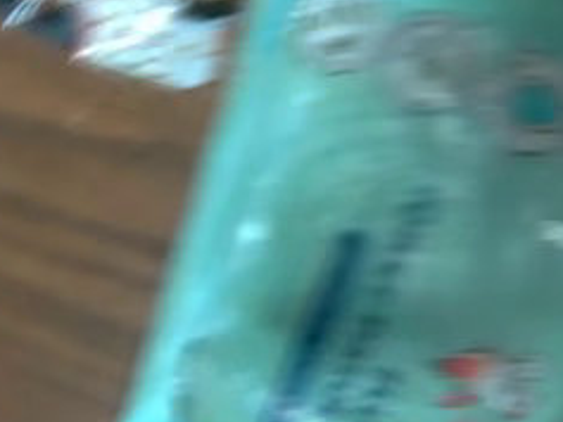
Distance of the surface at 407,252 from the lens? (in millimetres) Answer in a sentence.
Measured from the camera, the surface at 407,252 is 112 mm away.
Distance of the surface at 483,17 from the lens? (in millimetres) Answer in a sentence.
Measured from the camera, the surface at 483,17 is 105 mm away.
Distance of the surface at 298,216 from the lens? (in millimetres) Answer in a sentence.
Measured from the camera, the surface at 298,216 is 118 mm away.
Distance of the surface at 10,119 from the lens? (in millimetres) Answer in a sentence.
Measured from the camera, the surface at 10,119 is 170 mm away.
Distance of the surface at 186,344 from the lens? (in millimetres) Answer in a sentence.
Measured from the camera, the surface at 186,344 is 130 mm away.
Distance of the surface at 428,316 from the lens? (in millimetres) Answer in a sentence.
Measured from the camera, the surface at 428,316 is 112 mm away.
